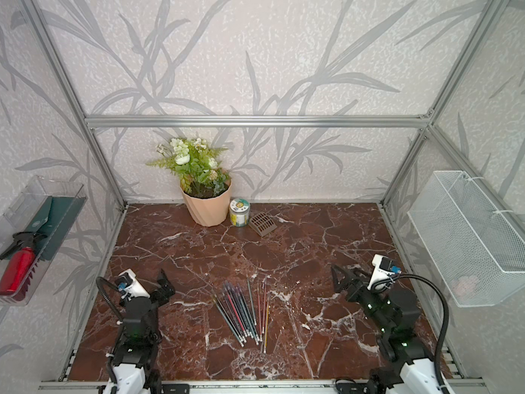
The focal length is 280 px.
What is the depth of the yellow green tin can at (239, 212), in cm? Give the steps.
True size ≈ 12.4 cm
Endpoints: (239, 197), (239, 227)
Size in the image = 227 − 197 = 30 px
Depth = focal length × true size / size in the image = 280 × 12.4 / 30 = 115.7 cm
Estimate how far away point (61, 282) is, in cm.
88.1
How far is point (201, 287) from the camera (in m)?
0.969
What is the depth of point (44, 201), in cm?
78.8
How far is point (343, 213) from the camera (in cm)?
120.0
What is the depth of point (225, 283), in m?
0.976
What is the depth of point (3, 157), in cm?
66.3
